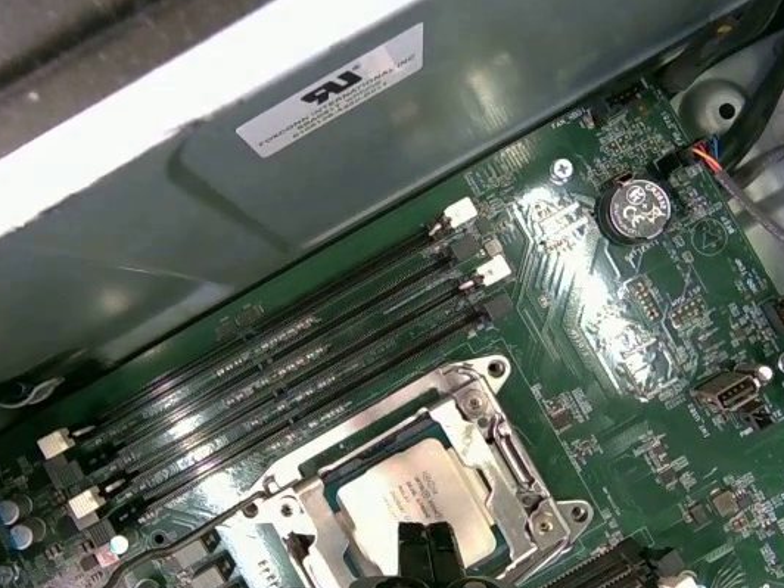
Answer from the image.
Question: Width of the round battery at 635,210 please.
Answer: about 0.9 in

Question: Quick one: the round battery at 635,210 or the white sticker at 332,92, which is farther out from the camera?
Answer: the round battery

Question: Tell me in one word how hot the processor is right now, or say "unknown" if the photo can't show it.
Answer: Unknown

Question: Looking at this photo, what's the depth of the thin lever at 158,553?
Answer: about 7.5 in

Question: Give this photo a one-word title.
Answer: Motherboard

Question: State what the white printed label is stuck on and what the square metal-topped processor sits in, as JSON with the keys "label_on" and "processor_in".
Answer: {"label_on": "grey metal case panel", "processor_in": "socket with a metal frame"}

